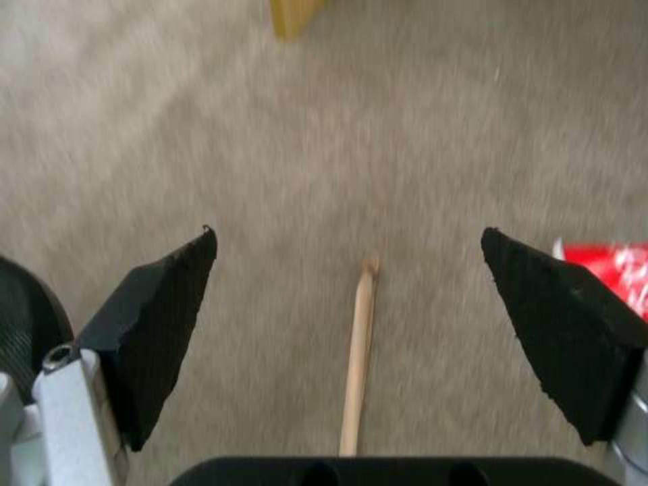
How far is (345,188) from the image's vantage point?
343 mm

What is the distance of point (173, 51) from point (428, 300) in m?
0.43

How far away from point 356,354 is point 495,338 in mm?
115

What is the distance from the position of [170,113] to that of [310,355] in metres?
0.30

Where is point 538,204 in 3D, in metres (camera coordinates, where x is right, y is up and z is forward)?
(0.207, 0.027, 0.312)

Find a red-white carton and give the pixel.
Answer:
(608,265)

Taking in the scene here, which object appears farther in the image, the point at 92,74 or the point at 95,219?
the point at 92,74

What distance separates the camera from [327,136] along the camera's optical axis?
1.227 ft

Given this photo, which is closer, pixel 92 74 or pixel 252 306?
pixel 252 306

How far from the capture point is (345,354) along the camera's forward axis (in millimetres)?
278

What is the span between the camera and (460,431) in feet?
0.80

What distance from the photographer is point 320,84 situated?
41.0cm

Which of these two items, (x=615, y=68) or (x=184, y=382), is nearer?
(x=184, y=382)

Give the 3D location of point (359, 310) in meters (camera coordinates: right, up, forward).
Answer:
(0.031, -0.045, 0.285)

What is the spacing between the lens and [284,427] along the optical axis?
0.26 m

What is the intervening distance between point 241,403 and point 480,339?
7.89 inches

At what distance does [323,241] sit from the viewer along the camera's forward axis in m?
0.32

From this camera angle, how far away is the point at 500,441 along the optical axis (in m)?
0.24
